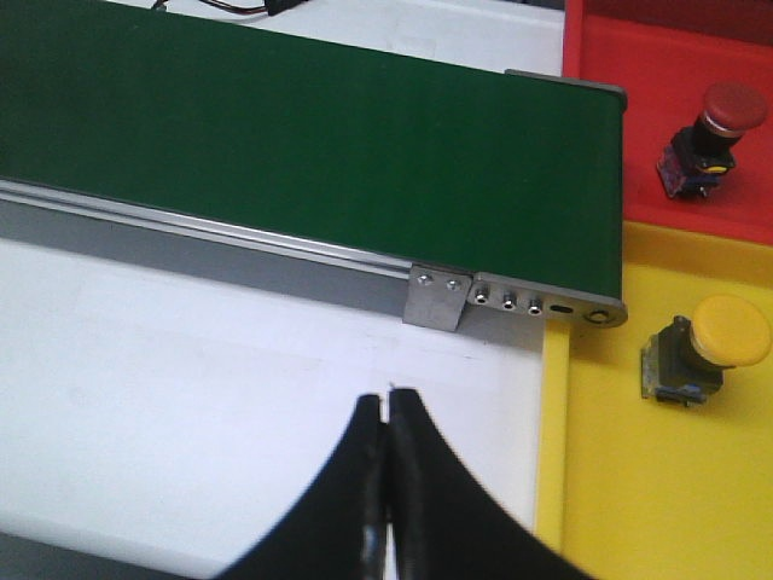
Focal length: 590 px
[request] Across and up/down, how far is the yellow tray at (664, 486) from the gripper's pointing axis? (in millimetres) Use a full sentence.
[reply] To line the gripper up with the yellow tray at (664, 486) in its own frame, it should move 150 mm to the right and 152 mm down.
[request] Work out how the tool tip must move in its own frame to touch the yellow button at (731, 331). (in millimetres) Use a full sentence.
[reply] Measured from the fingertips in the gripper's frame, the yellow button at (731, 331) lies 167 mm to the right, 58 mm down and 169 mm forward.
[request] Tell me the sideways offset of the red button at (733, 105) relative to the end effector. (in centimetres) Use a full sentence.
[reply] The lateral move that lines the hand up with the red button at (733, 105) is 21.0 cm to the right.
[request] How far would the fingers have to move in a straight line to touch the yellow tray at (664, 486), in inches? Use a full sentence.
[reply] Measured at the fingertips, my distance to the yellow tray at (664, 486) is 10.8 in.
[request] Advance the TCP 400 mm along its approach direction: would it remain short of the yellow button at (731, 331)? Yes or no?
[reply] No.
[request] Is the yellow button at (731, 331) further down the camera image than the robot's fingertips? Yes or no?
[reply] No.
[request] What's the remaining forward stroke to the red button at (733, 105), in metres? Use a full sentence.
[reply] The along-axis distance from the fingertips to the red button at (733, 105) works out to 0.285 m.
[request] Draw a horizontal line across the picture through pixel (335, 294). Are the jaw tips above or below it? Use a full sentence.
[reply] The jaw tips appear below pixel (335, 294) in the picture.
